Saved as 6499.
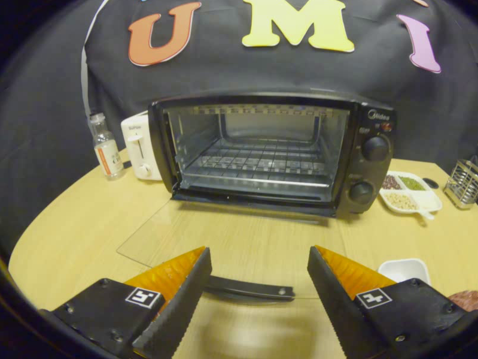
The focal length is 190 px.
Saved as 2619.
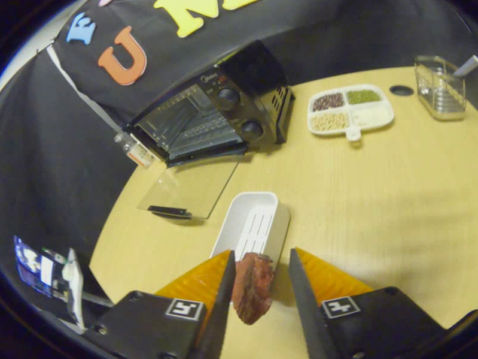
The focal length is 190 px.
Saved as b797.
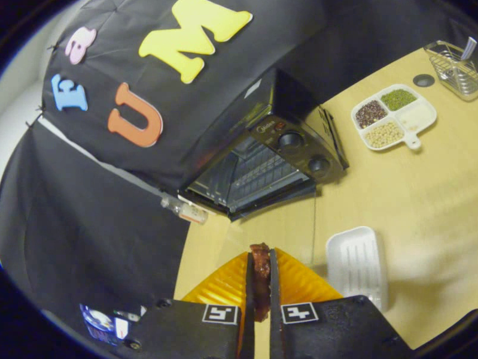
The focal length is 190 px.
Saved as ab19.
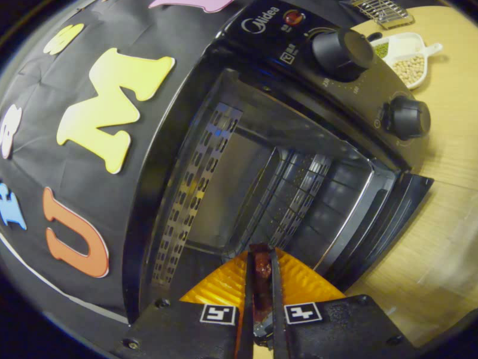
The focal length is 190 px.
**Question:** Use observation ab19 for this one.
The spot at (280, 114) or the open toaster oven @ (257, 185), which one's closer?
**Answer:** spot at (280, 114)

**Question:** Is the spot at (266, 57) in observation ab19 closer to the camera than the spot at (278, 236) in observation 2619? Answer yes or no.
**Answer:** Yes.

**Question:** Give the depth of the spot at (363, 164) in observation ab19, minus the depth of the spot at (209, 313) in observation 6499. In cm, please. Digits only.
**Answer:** -2.3

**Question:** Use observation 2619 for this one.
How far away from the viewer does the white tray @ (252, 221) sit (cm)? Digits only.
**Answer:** 25.1

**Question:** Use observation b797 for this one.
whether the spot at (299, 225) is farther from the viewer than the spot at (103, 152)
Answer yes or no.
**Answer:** No.

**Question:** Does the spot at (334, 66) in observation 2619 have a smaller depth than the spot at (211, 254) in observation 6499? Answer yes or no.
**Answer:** No.

